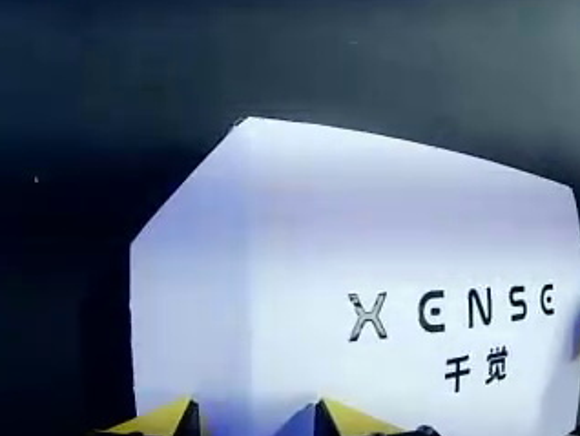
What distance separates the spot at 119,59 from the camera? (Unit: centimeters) Roughly 14.5 cm from the viewpoint.
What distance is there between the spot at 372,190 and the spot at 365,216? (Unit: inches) Around 0.4 in, point to point.
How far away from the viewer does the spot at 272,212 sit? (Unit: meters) Its depth is about 0.115 m.
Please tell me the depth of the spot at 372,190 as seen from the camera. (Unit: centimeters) Close to 12.9 cm.
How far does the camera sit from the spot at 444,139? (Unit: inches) The spot at 444,139 sits about 7.8 in away.
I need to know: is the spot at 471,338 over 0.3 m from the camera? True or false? false
